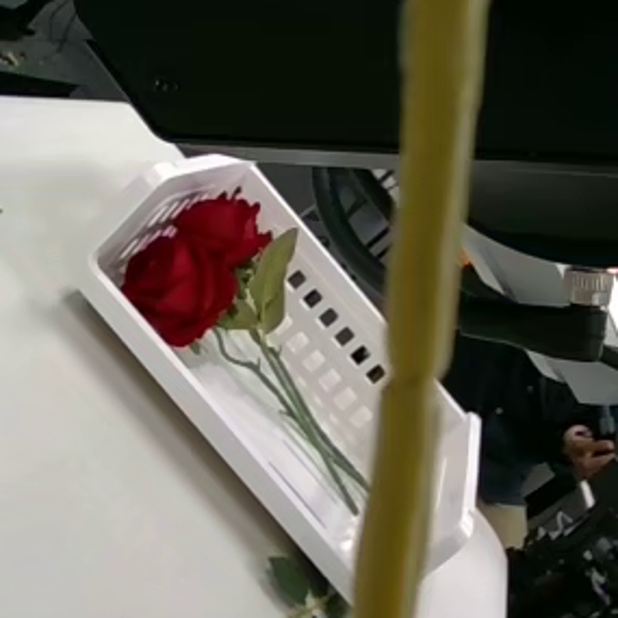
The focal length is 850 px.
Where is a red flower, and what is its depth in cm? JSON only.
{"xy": [181, 291], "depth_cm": 67.7}
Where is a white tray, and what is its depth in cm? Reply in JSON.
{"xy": [332, 339], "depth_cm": 86.3}
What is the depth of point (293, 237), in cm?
73.3
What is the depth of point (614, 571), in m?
1.113
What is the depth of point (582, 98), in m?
0.083
